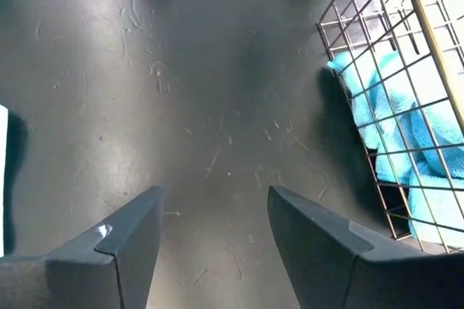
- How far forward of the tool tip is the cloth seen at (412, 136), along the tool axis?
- 12.9 cm
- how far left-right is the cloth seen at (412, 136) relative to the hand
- right: 17.2 cm
